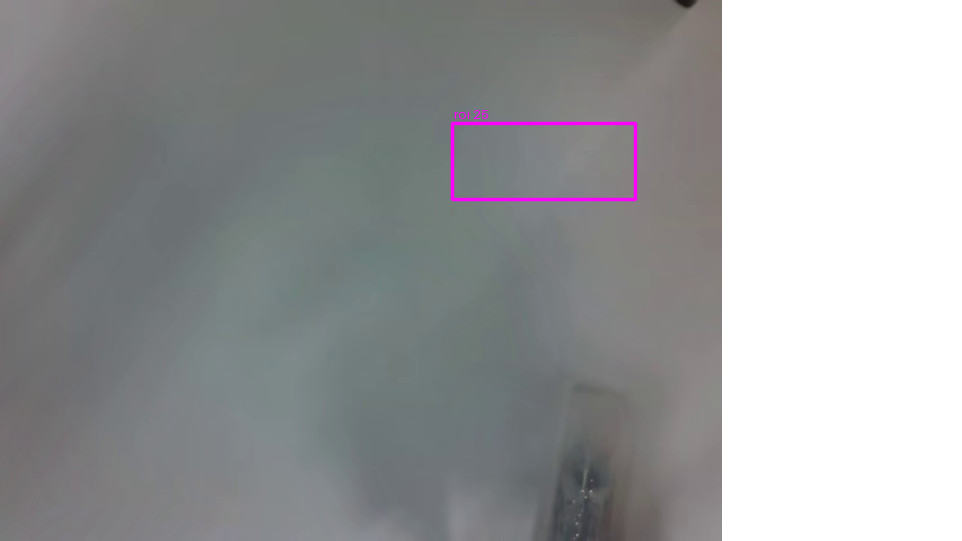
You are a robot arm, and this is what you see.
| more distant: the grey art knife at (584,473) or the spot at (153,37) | The spot at (153,37) |
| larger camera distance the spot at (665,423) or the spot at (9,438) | The spot at (9,438) |
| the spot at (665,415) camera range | 18.2 cm |
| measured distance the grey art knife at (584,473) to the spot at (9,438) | 18.3 cm |
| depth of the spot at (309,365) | 20.6 cm |
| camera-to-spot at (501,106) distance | 19.3 cm |
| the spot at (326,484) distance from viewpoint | 20.4 cm |
